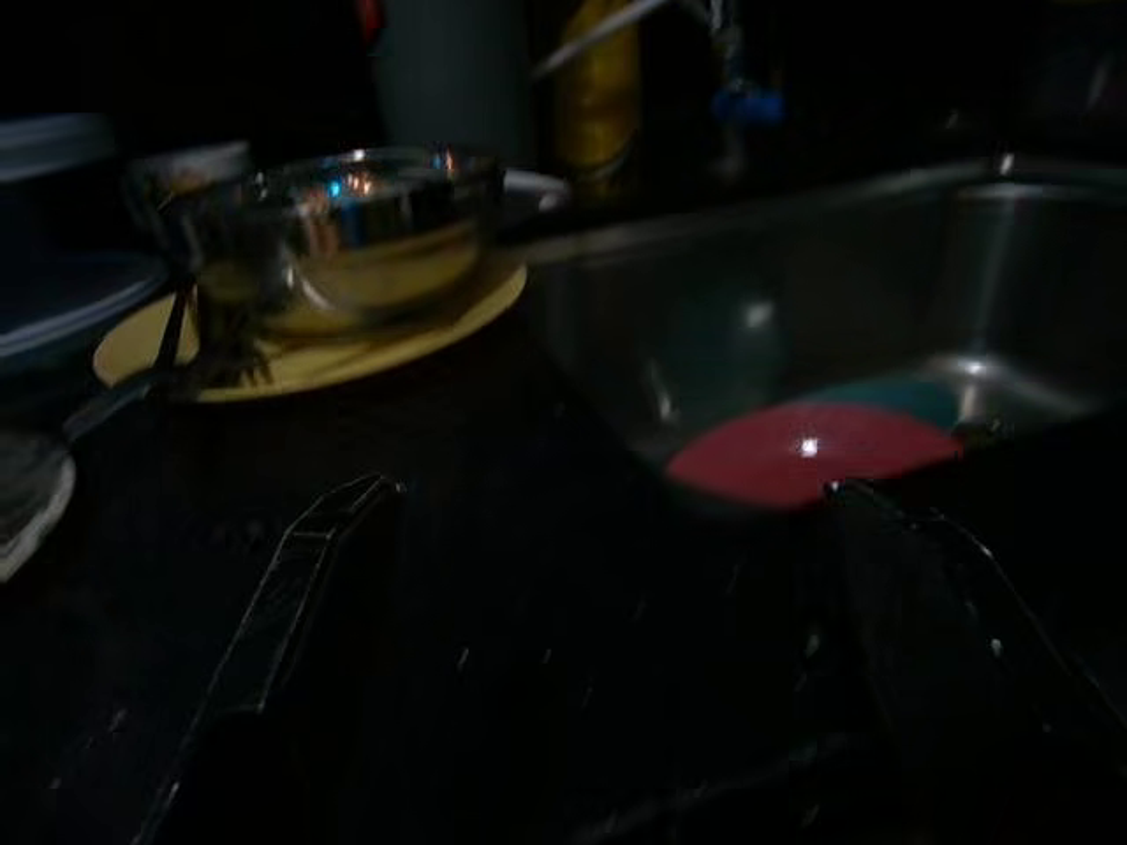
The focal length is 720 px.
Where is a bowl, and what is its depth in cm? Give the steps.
Location: (349, 271)
Edges: (198, 275), (498, 212)
Size in the image = √((498 - 198)² + (275 - 212)²) = 307 px
Physical size ≈ 14.2 cm
Depth = focal length · physical size / size in the image = 720 · 14.2 / 307 = 33.3 cm
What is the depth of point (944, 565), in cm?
7.8
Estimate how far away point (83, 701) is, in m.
0.165
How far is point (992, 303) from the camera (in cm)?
63.3
